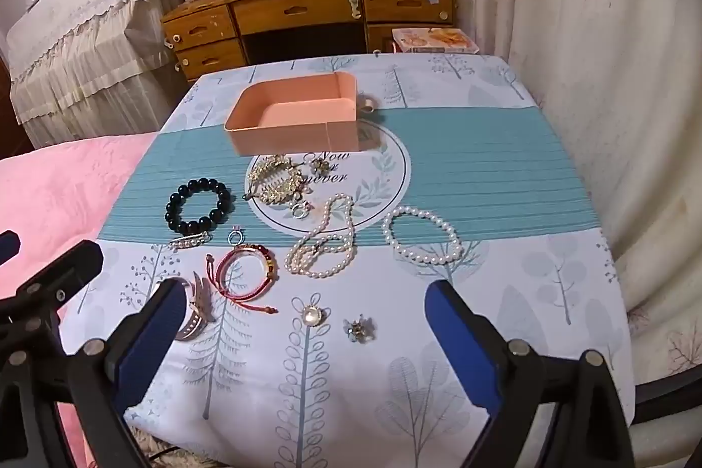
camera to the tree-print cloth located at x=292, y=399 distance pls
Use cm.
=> Estimated at 21.3 centimetres.
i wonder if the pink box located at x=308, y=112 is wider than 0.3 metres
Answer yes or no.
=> No.
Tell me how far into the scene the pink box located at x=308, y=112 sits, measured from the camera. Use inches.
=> Depth: 18.0 inches.
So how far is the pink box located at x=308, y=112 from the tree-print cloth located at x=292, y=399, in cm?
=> I'd say 38.2 centimetres.
